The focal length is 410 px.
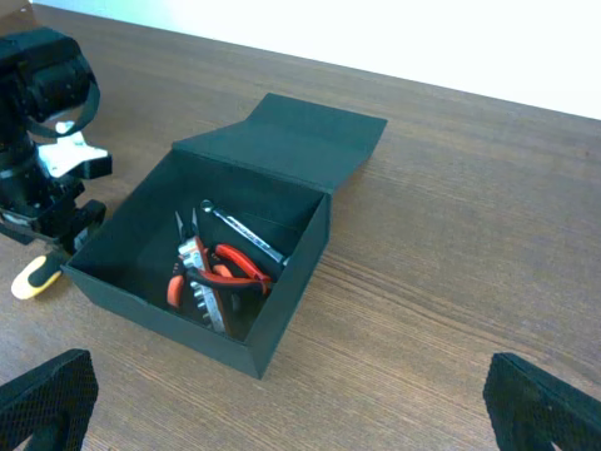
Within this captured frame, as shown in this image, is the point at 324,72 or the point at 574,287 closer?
the point at 574,287

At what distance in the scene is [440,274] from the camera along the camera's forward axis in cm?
45.0

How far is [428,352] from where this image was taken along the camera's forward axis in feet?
1.302

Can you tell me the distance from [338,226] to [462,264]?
14.7cm

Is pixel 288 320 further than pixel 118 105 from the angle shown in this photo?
No

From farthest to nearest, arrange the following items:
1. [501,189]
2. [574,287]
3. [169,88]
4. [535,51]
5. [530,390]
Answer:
[169,88], [535,51], [501,189], [574,287], [530,390]

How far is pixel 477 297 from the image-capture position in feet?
1.419

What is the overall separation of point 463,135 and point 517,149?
74mm

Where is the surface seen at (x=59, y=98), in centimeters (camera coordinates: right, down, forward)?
(-21.1, -11.1, 34.7)

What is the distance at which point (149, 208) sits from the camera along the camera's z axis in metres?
0.464

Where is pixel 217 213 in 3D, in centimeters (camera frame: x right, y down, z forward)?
(-10.4, -1.5, 50.5)

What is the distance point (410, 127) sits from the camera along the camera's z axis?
2.000 feet

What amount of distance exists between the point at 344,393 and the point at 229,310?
14.0cm

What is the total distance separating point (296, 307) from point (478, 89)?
0.477 metres

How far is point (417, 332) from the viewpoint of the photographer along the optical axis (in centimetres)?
41.0

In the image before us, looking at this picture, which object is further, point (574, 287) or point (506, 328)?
point (574, 287)

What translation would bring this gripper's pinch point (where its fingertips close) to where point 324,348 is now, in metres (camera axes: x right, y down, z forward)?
(0.027, 0.087, 0.307)

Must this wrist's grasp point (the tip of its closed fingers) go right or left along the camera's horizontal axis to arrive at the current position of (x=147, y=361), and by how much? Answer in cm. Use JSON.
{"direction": "left", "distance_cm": 14.9}

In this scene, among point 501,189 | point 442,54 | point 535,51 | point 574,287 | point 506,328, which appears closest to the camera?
point 506,328

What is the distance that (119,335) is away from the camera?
1.360 feet

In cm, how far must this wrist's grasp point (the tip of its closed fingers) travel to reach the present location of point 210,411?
31.3

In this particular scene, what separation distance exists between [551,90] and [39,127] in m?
0.669

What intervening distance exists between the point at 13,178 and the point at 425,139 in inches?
19.85

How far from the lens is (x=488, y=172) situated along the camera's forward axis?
54.7cm

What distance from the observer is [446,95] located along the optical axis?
2.154ft

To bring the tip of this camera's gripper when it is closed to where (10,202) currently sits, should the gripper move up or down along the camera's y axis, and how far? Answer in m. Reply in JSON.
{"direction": "up", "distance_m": 0.055}

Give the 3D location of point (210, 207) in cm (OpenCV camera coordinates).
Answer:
(-11.3, -2.3, 51.1)
